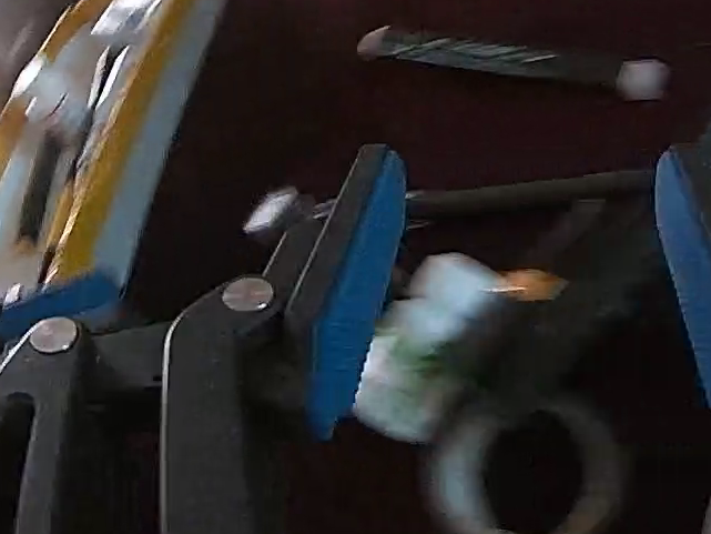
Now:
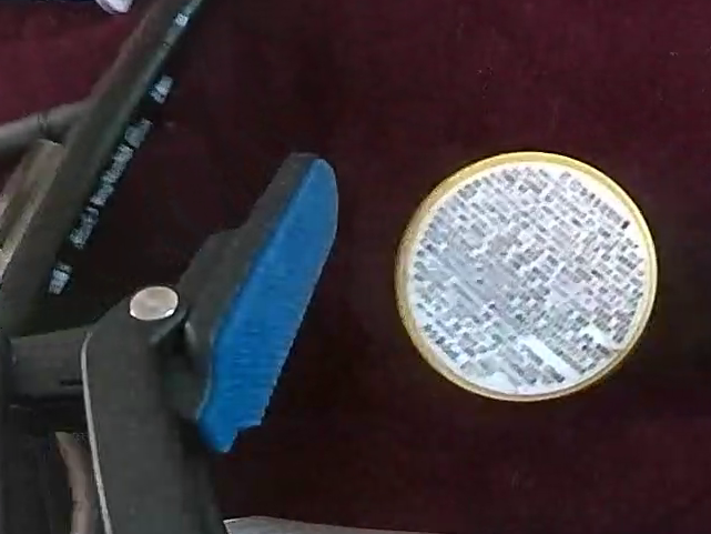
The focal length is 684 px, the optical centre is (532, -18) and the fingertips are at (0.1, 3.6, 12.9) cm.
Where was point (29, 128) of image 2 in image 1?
[564, 187]
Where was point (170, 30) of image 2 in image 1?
out of view
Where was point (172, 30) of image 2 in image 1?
out of view
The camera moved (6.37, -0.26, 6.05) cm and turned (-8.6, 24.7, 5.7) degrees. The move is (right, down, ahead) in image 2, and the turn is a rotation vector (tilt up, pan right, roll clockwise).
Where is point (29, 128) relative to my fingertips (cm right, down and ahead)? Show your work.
Same point in image 1: (564, 187)
Lens distortion: too large to triangulate
Depth by eye ≈ 15.3 cm
Right of the camera ≈ -14.4 cm
Down from the camera ≈ 4.2 cm
From the fingertips = (right, down, depth) - fingertips = (-14.4, 4.2, 15.3) - (0.1, 3.6, 12.9) = (-14.5, 0.6, 2.4) cm
Would the fingertips close on that exact spot? no
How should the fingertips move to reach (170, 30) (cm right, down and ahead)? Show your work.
Same point in image 1: out of view, so can't triangulate
Depth by eye ≈ 15.6 cm
Right of the camera ≈ -9.2 cm
Down from the camera ≈ 1.2 cm
From the fingertips = (right, down, depth) - fingertips = (-9.2, 1.2, 15.6) - (0.1, 3.6, 12.9) = (-9.3, -2.4, 2.7) cm
Would the fingertips close on that exact spot? no
